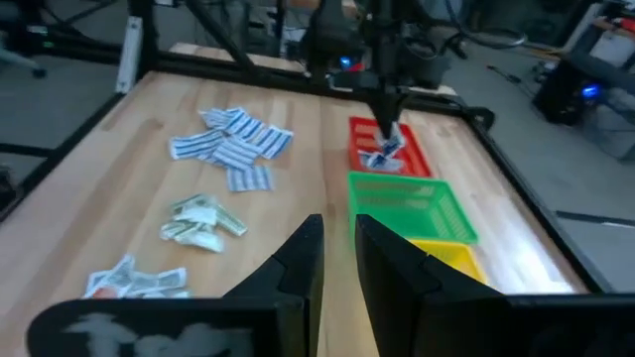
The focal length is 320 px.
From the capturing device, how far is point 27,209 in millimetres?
373

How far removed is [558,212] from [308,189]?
2.134 meters

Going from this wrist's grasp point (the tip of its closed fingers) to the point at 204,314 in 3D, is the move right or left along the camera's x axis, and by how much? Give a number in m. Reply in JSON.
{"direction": "left", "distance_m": 0.022}

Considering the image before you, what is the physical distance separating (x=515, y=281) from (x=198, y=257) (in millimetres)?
401

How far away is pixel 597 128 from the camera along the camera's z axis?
2966 millimetres

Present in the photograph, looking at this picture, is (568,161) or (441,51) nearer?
(441,51)

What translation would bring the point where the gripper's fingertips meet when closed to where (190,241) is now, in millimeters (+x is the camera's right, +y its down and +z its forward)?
(-154, 58, 261)

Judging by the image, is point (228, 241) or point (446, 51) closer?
point (228, 241)

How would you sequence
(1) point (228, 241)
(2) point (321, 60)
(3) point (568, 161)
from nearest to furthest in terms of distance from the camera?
(1) point (228, 241)
(2) point (321, 60)
(3) point (568, 161)

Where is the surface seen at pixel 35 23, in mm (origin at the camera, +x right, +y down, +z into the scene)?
(-565, -305, 642)

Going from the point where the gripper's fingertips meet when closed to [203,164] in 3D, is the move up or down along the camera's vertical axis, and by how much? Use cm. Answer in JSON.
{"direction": "up", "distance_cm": 3.5}

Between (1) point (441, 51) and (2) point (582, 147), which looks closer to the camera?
(1) point (441, 51)

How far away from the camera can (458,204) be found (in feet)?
1.411

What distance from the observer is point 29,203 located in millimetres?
380

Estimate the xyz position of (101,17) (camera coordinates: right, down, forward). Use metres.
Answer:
(-2.054, -1.510, 3.055)

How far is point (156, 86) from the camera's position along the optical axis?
25.32 inches

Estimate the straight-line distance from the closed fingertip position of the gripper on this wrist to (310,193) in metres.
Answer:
0.371

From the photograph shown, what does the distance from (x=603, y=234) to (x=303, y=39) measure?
221.4cm

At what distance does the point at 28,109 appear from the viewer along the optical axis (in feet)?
6.129

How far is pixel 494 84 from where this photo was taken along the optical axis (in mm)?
3632

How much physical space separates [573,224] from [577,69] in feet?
5.707

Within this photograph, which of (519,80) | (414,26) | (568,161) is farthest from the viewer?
(519,80)

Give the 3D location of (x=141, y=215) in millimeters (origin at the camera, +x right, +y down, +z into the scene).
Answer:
(-215, 50, 395)

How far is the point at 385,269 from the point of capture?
75mm

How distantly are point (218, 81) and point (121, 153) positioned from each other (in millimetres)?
297

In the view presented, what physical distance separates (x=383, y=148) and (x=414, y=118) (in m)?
0.278

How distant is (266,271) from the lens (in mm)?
67
